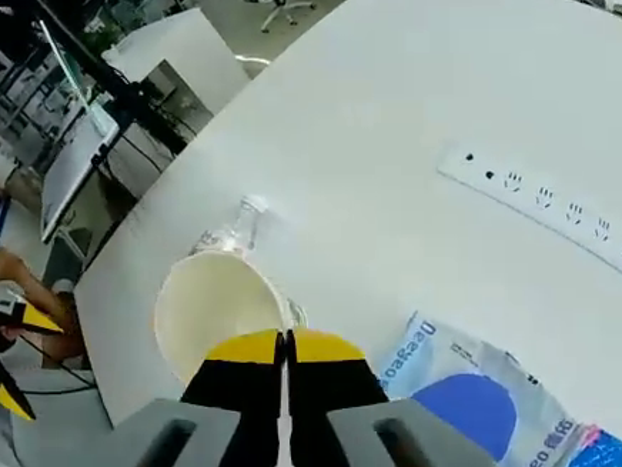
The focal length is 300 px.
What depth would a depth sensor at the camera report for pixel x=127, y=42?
209.0 cm.
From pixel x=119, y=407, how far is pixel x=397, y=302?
41.8 cm.
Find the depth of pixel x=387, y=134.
37.3 cm.
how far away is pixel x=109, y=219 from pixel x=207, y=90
121.7 cm.
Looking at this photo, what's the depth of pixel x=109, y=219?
190.3 cm.
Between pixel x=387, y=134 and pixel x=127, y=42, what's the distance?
305.8 cm.
